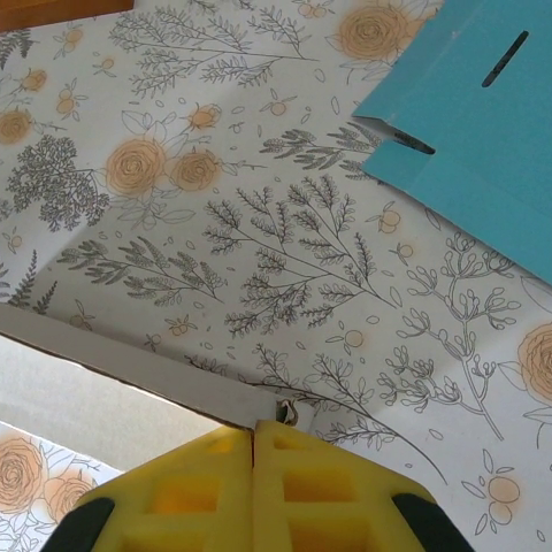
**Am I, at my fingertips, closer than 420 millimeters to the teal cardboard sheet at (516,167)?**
yes

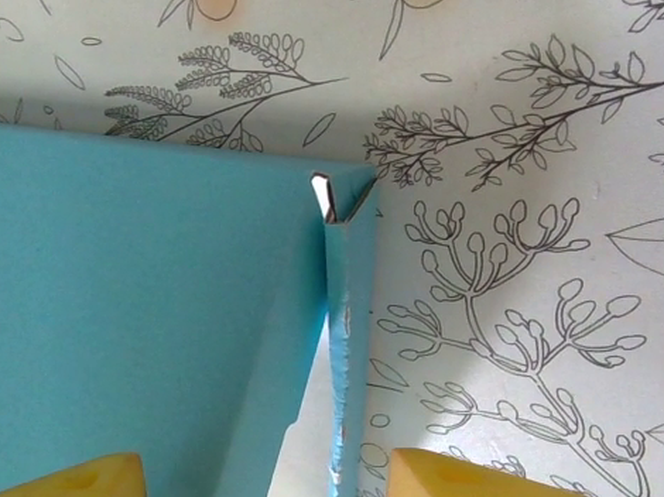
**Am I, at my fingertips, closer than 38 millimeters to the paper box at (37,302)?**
no

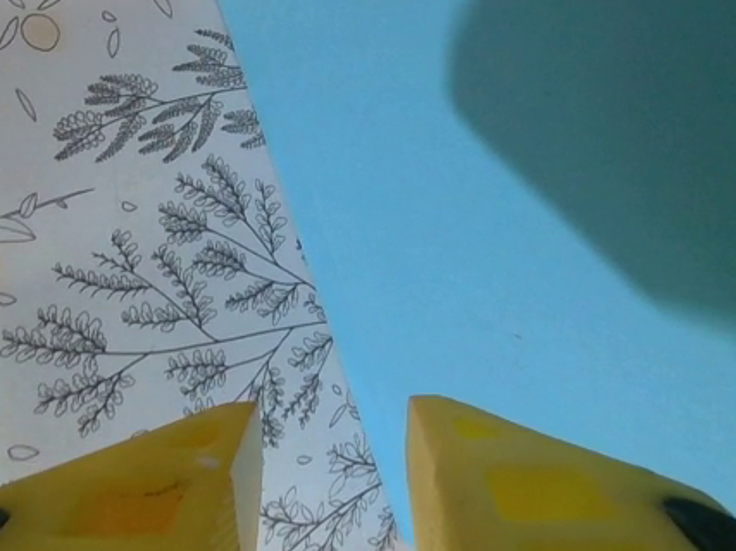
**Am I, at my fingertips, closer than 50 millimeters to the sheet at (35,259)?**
no

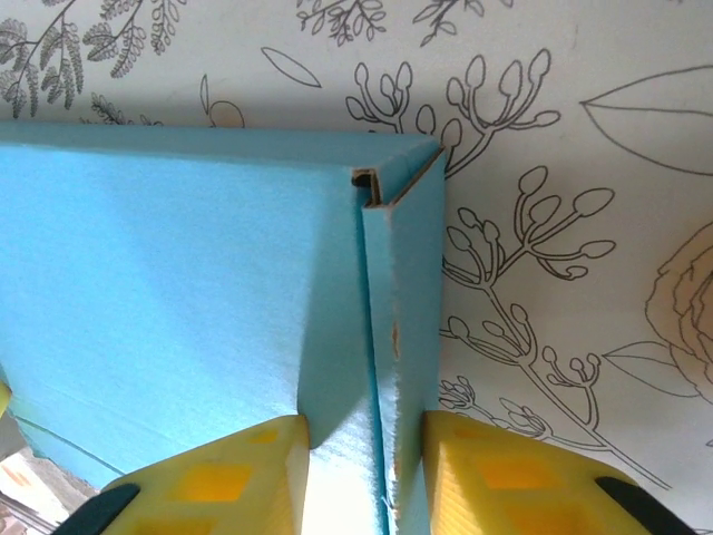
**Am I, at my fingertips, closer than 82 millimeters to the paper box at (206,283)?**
yes

